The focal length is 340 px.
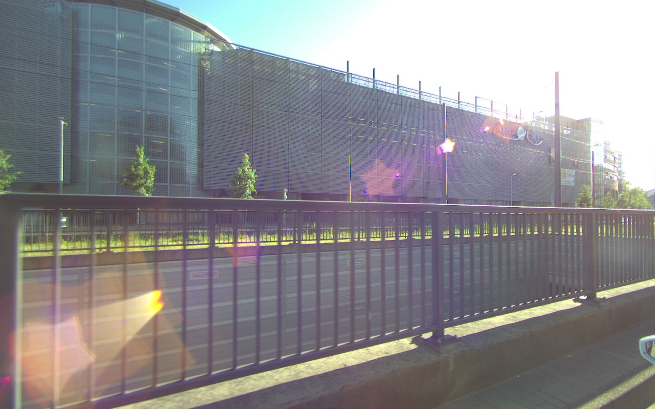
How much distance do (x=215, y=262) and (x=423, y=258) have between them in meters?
7.91

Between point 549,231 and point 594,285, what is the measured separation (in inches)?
47.0

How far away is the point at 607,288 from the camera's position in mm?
4308

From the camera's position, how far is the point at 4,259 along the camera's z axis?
7.08 meters

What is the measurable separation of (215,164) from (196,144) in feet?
10.6

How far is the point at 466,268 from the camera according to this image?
14515 millimetres

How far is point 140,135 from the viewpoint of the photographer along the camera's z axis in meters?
38.5

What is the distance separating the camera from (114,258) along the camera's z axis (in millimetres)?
8046

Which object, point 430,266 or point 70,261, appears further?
point 430,266

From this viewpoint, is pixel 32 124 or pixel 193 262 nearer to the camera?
pixel 193 262

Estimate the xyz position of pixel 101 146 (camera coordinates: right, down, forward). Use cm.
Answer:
(-2519, -641, 3709)

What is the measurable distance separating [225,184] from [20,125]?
20891mm

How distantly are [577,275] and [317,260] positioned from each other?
788 centimetres

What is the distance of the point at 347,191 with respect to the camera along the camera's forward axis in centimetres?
5434

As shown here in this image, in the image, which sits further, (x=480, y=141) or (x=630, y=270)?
(x=480, y=141)

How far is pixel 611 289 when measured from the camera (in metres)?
4.18

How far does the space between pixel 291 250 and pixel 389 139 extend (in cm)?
5078

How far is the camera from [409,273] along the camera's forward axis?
12743mm

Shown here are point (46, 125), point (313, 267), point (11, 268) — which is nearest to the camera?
point (11, 268)

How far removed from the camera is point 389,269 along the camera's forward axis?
12290 millimetres

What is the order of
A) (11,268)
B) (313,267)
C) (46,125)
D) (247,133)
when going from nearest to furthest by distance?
(11,268)
(313,267)
(46,125)
(247,133)

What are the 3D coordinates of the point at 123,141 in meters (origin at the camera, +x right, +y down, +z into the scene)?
(-23.21, -7.08, 37.70)

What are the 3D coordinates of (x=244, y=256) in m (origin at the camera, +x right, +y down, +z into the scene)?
(-2.46, 1.37, 9.63)
